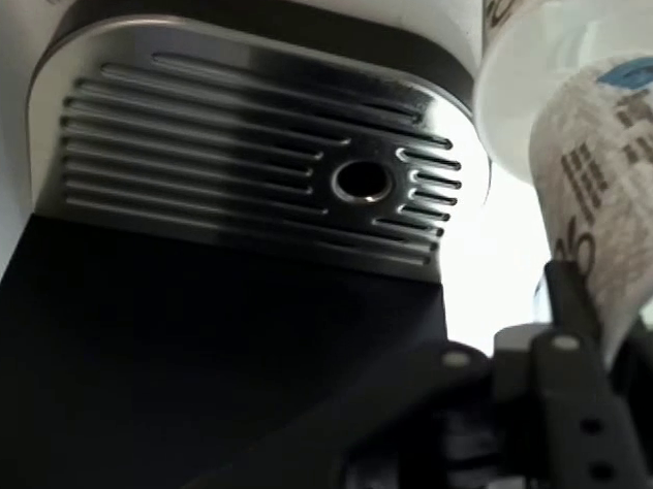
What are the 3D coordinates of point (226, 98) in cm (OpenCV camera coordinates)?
(-3.9, -6.0, 31.7)

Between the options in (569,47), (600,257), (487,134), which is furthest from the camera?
(487,134)

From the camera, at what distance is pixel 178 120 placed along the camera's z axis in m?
0.327

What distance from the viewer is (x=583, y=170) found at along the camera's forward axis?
0.535 ft

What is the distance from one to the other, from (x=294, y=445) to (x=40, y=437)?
0.721ft

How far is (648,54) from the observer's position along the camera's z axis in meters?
0.205

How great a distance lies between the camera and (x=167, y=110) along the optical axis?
32.3 cm

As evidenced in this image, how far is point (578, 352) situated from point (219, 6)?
233 mm

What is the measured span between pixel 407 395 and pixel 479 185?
0.818 ft

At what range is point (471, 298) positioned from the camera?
1.542ft

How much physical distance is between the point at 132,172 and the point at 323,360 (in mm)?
119

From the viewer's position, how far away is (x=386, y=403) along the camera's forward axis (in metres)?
0.108

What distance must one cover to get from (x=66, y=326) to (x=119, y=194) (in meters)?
0.065

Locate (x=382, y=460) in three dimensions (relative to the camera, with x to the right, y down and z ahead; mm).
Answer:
(8, 29, 101)

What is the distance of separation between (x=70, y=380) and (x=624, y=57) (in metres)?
0.237

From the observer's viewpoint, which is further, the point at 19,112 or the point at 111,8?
the point at 19,112

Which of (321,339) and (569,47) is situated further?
(321,339)

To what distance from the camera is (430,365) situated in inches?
4.64

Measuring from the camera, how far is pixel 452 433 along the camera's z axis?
11.6cm

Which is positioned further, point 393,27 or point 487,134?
point 393,27

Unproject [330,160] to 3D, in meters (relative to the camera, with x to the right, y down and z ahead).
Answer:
(0.002, -0.038, 0.340)

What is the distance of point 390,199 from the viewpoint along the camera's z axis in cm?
35.6

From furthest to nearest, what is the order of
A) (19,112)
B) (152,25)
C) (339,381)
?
(19,112) > (339,381) > (152,25)
